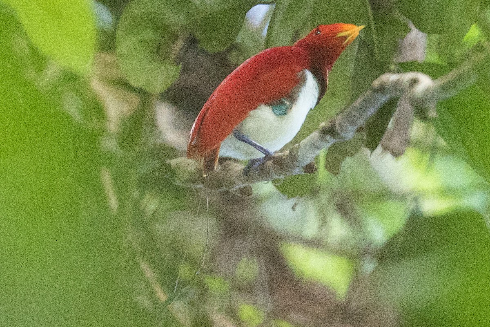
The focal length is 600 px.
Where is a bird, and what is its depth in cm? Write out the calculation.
Location: (267, 99)
Opposite edges: (197, 160), (353, 24)
Size in pixels = √((353 - 197)² + (160 - 24)²) = 207 px
True size ≈ 14.0 cm
Depth = focal length × true size / size in pixels = 600 × 14.0 / 207 = 40.6 cm
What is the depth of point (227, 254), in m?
0.43
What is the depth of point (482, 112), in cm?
39.1
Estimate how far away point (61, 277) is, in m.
0.39
